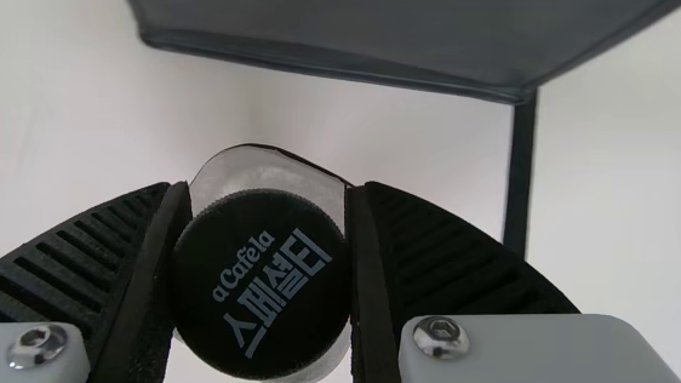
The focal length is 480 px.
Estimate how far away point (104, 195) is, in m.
0.33
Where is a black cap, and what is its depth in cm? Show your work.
Location: (259, 276)
Opposite edges: (260, 190), (260, 378)
Size in the image = 378 - 190 = 188 px
Actual size ~ 3.7 cm
Depth = focal length * actual size / size in the image = 480 * 3.7 / 188 = 9.4 cm
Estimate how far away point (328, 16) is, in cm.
26.8
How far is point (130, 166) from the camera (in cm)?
33.5
